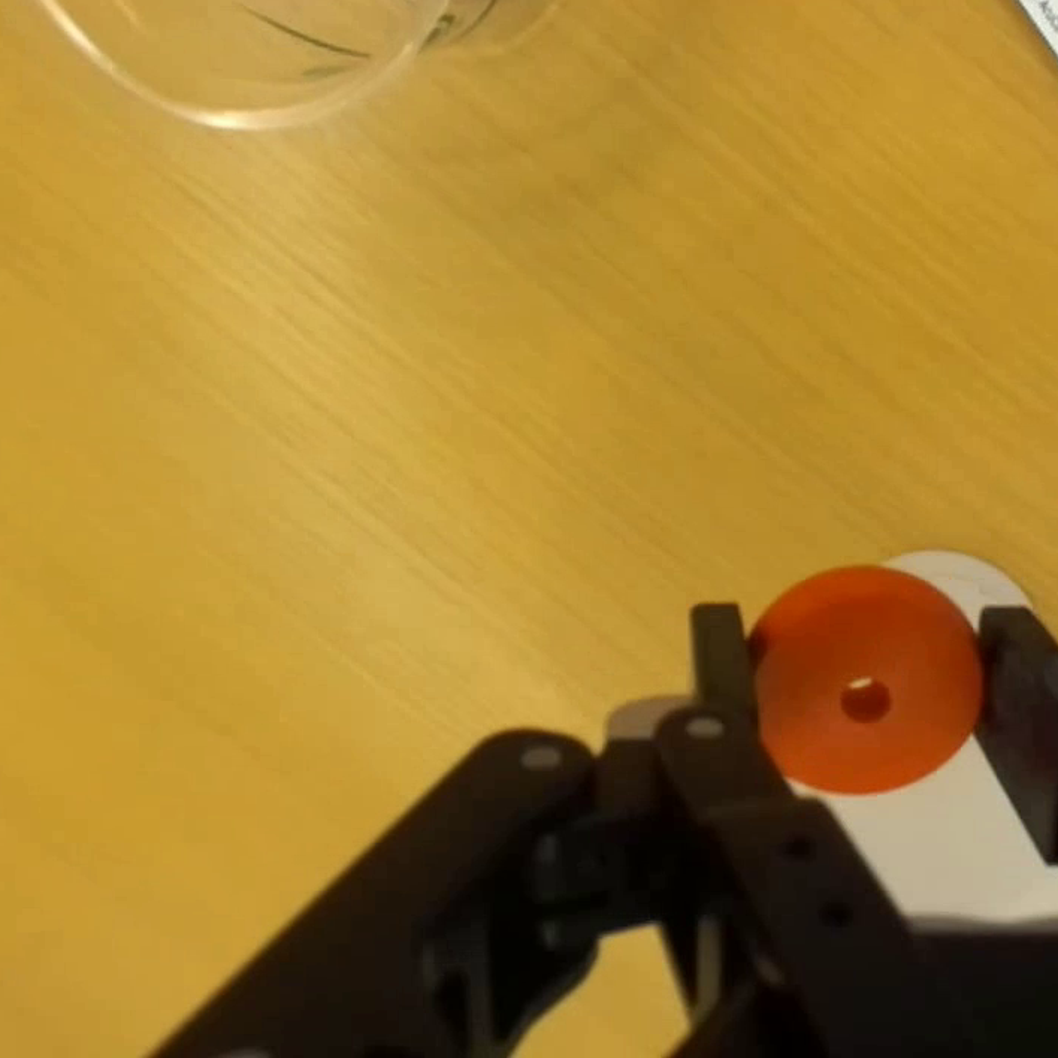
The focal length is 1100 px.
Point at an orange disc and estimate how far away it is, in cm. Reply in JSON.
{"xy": [864, 652], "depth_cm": 16.2}
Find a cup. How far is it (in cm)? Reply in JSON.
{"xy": [253, 54], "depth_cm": 30.8}
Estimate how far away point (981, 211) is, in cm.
27.8
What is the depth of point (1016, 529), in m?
0.305
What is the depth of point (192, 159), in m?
0.323
